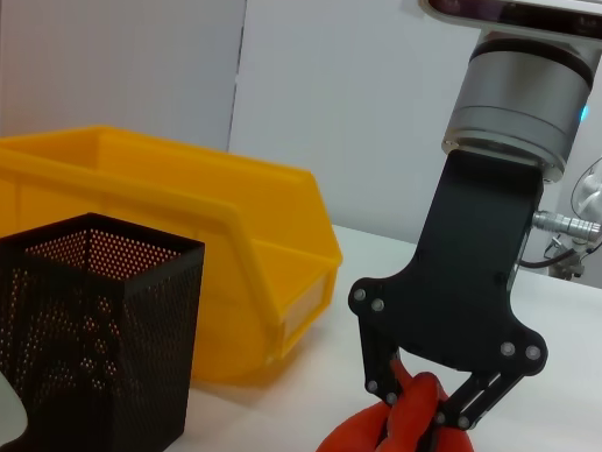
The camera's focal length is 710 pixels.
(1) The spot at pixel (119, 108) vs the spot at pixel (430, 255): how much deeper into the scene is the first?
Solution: 354mm.
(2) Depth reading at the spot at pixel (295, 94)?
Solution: 861mm.
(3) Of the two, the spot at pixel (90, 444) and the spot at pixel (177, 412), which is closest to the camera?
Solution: The spot at pixel (90, 444).
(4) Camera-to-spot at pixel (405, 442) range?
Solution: 294mm.
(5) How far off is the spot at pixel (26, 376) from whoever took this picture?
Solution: 329mm.
